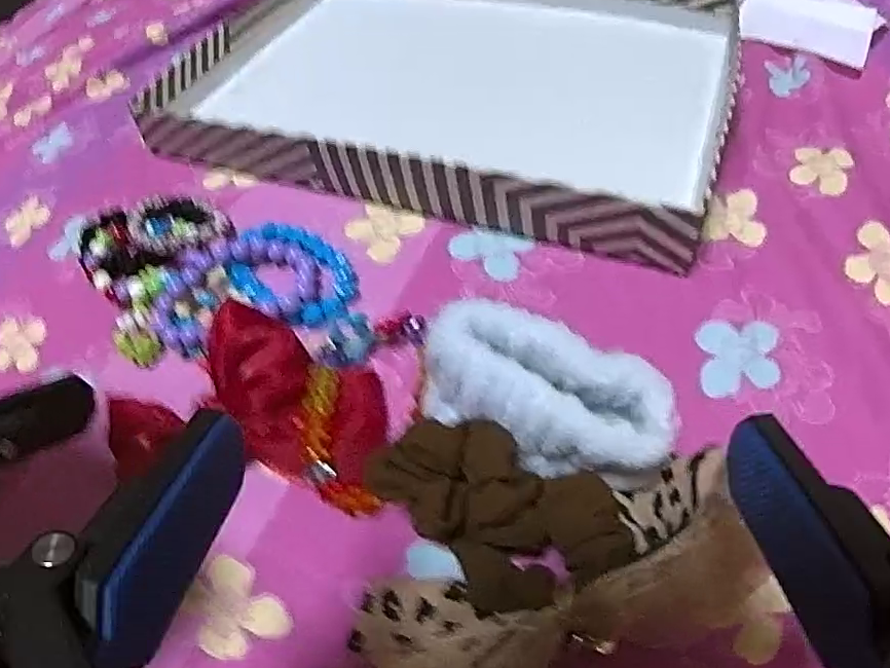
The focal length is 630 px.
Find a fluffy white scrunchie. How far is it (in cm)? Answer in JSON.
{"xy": [580, 408], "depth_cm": 17.1}
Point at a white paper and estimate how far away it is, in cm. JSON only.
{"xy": [791, 4], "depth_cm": 39.5}
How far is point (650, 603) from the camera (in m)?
0.142
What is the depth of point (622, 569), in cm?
14.7
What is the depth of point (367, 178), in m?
0.293
